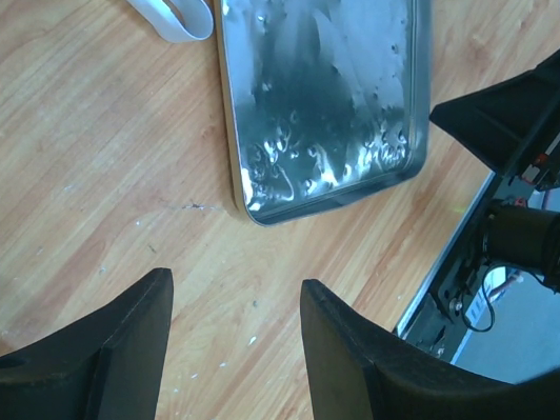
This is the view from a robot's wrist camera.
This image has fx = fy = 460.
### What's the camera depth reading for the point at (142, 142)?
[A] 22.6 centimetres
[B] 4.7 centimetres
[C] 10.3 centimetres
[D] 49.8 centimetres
[A] 22.6 centimetres

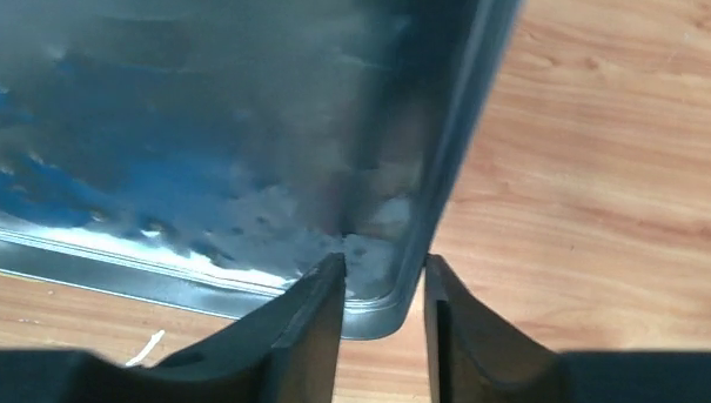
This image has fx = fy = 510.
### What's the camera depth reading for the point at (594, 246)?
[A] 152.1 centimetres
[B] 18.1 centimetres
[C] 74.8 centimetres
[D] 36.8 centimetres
[D] 36.8 centimetres

